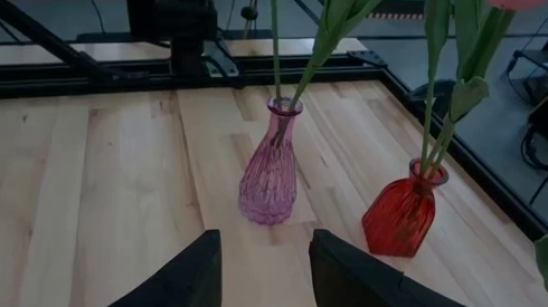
closest to claw, the green leaf seen at (471, 92) or the purple vase: The green leaf
